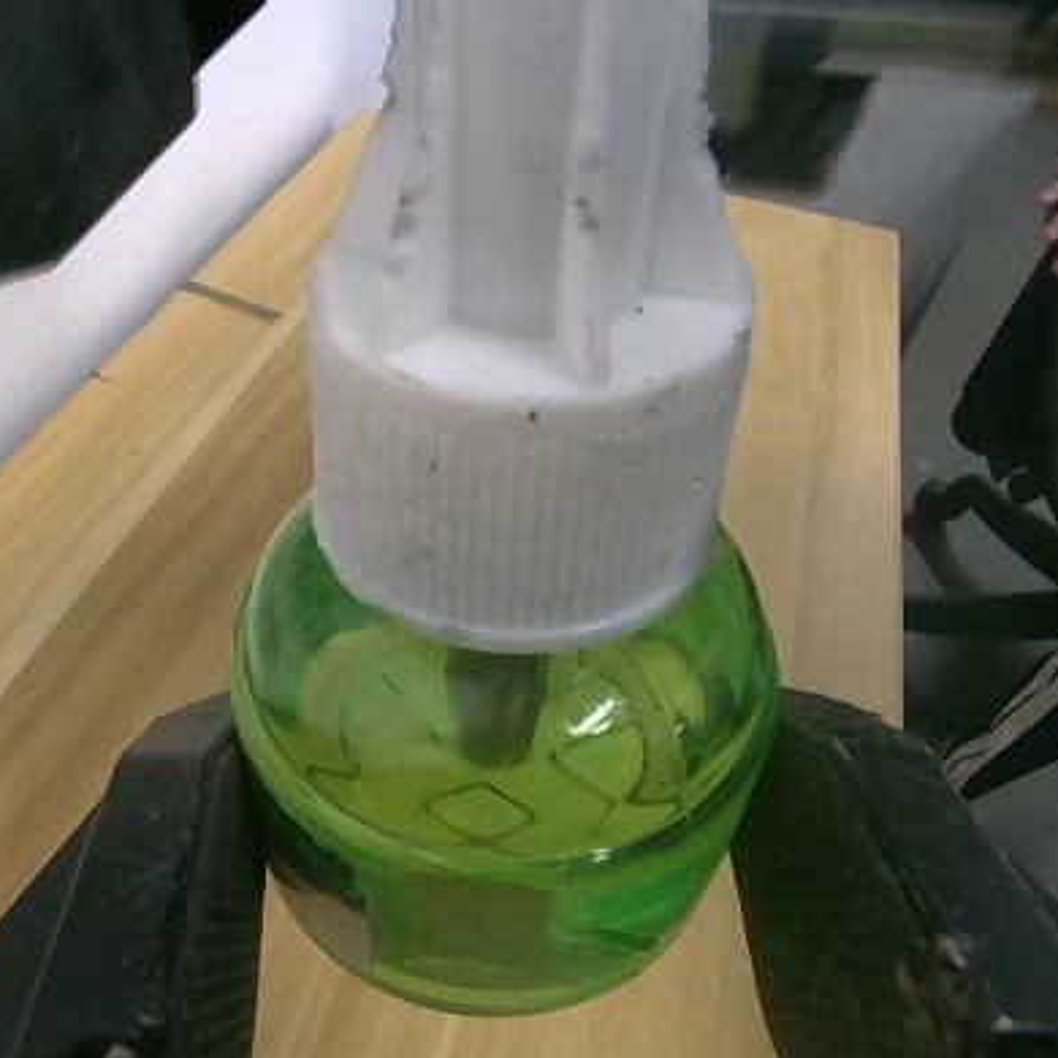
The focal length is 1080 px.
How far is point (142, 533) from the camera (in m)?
0.324
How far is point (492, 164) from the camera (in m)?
0.052
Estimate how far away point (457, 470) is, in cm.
5.7
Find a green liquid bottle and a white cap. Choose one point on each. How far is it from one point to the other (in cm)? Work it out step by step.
Green liquid bottle: at (497, 831), depth ≈ 7.0 cm
White cap: at (533, 297), depth ≈ 5.4 cm
Gap across the image ≈ 3.0 cm
Depth gap = 7.0 − 5.4 = 1.6 cm
Straight-line distance = √(gap across the image² + depth gap²) = √(3.0² + 1.6²) = 3.4 cm
